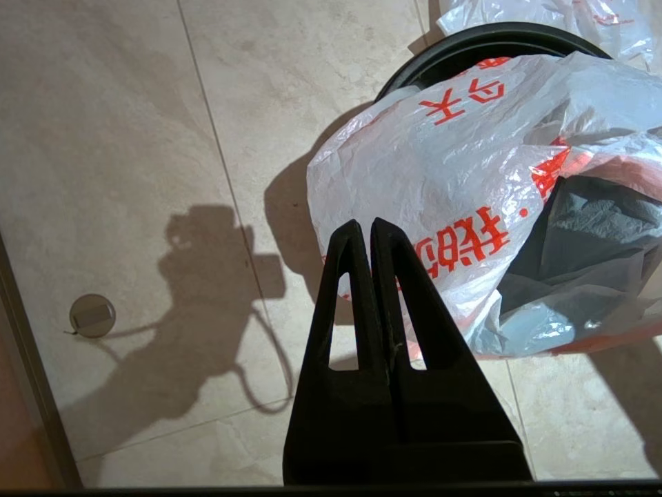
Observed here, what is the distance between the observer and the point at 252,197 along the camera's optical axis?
59.9cm

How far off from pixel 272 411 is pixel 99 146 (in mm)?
420

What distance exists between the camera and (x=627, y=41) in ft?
1.795

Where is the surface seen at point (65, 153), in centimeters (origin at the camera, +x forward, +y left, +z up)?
(57.9, 34.6, 12.3)

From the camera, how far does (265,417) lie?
608 mm

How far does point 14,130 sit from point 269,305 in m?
0.399

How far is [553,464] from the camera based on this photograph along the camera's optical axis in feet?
2.111

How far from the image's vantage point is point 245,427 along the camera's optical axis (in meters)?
0.607

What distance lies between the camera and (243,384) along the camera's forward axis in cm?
60.5

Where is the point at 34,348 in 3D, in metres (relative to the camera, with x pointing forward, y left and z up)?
(0.578, 0.390, -0.132)

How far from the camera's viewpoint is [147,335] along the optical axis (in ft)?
1.944

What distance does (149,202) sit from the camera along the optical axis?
1.931ft

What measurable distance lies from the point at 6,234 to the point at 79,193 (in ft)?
0.353

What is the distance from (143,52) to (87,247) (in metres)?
0.266

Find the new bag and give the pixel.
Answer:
(457, 180)
